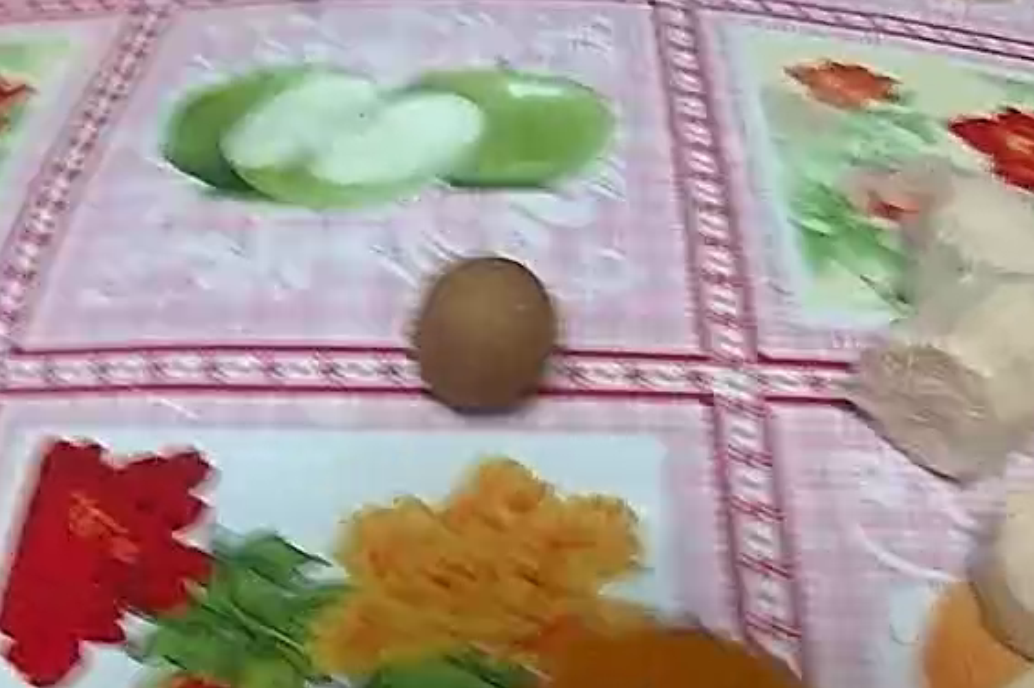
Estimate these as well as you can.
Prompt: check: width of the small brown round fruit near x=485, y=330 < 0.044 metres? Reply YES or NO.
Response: YES

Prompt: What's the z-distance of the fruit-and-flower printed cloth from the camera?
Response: 0.136 metres

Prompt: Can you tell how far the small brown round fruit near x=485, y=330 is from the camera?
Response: 0.153 metres

